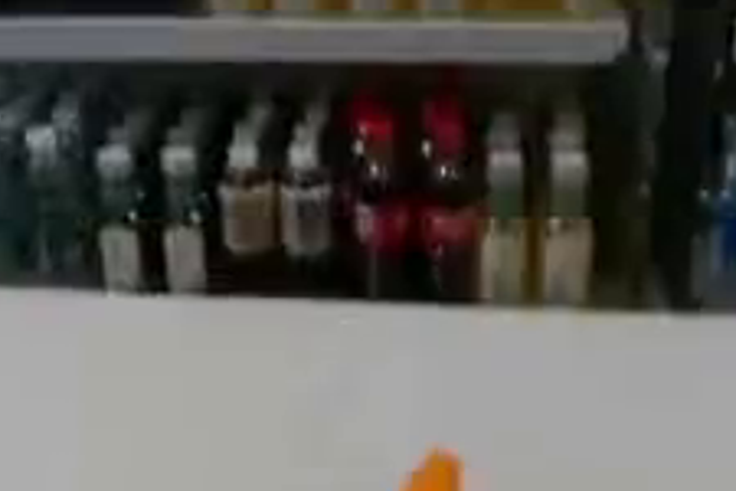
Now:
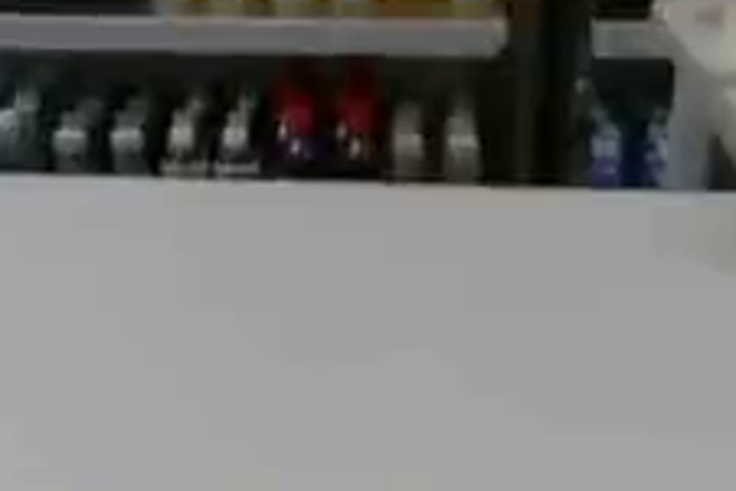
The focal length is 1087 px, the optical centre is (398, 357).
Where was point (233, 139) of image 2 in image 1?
[301, 159]
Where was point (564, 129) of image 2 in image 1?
[694, 149]
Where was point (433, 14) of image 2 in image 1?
[539, 14]
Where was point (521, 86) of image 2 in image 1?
[643, 97]
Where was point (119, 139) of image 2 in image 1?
[171, 160]
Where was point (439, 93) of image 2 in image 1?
[542, 99]
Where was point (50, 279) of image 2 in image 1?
out of view
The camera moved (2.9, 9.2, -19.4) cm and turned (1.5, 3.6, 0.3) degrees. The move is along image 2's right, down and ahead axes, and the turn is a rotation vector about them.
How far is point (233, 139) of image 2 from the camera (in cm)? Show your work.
Match in image 1: (301, 159)
Lens distortion: small
With the camera's turn undone = (301, 159) rotated by (-1.5, -3.6, -0.3) degrees = (231, 188)
Disparity in y = 188 − 139 = 49 px
Pixels from centre = 188 − 357 = -169 px
Depth = (focal length × move down − pixels from centre × move ahead) ÷ disparity = (1087 × 9.2 − (-169) × (-19.4)) ÷ 49 = (10000.4 − 3278.6) ÷ 49 = 6721.8 ÷ 49 = 137.2 cm
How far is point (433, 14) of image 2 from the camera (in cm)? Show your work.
Match in image 1: (539, 14)
Lens distortion: small
With the camera's turn undone = (539, 14) rotated by (-1.5, -3.6, -0.3) degrees = (467, 46)
Disparity in x = 467 − 433 = 34 px
Pixels from centre = 467 − 398 = 69 px
Depth = (focal length × move right − pixels from centre × move ahead) ÷ disparity = (1087 × 2.9 − 69 × (-19.4)) ÷ 34 = (3152.3 − (-1338.6)) ÷ 34 = 4490.9 ÷ 34 = 132.1 cm
